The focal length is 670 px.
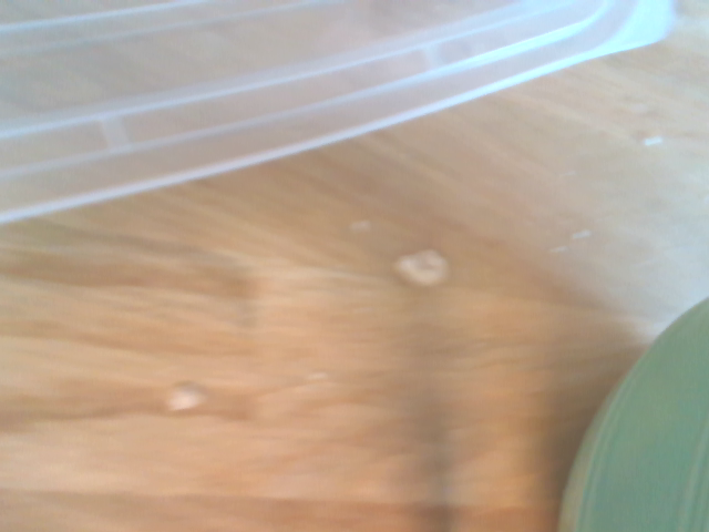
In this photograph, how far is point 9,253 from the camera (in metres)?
0.12

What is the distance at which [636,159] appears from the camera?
0.18 m

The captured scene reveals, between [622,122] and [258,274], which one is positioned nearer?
[258,274]

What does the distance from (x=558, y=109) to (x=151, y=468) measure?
12.4cm

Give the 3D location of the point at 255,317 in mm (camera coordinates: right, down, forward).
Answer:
(-20, 11, 132)

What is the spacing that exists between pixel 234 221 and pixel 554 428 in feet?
0.29

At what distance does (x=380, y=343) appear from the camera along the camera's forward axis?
144 millimetres

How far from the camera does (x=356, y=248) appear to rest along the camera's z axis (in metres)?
0.14

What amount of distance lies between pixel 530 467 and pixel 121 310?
94 mm

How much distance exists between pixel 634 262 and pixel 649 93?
47 millimetres

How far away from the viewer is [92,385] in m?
0.12

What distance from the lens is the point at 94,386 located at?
0.12 m

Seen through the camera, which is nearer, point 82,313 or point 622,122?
point 82,313

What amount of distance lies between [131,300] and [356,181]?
5.2 centimetres

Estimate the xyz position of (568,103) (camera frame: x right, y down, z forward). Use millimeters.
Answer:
(53, -39, 169)

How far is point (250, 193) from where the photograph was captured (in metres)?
0.14

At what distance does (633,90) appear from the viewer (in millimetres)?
177

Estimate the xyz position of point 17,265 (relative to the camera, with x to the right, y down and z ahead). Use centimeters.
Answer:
(-5.9, 0.1, 11.8)

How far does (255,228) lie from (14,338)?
0.154 ft

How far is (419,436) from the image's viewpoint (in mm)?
142
